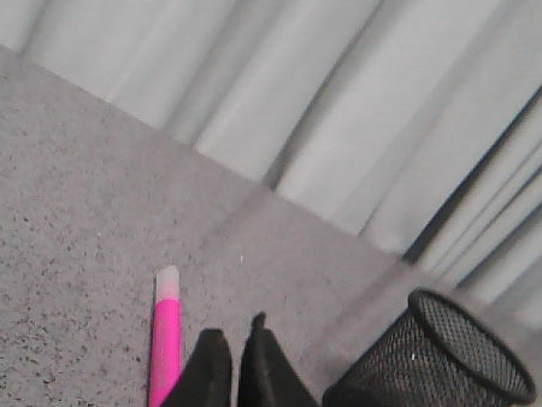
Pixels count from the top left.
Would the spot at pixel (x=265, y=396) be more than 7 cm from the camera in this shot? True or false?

True

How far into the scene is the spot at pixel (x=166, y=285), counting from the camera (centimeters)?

37.2

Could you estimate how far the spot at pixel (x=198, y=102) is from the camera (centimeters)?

64.8

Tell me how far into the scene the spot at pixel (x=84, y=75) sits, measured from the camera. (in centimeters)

61.1

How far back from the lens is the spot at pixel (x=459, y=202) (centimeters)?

79.4

